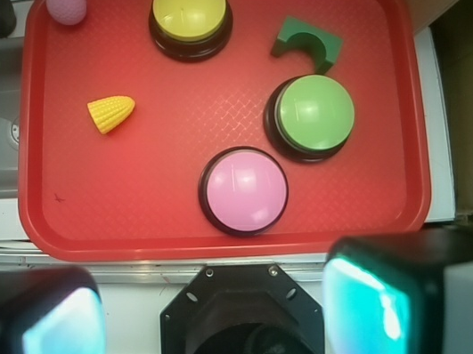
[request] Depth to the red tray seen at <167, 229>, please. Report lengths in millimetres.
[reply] I'd estimate 296 mm.
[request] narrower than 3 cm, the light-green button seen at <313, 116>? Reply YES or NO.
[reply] NO
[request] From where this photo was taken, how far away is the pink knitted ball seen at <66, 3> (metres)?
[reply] Maybe 0.282 m.
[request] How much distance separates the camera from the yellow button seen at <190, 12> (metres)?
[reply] Approximately 0.281 m.
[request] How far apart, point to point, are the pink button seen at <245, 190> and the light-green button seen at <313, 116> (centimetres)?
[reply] Around 9.6 cm, point to point.
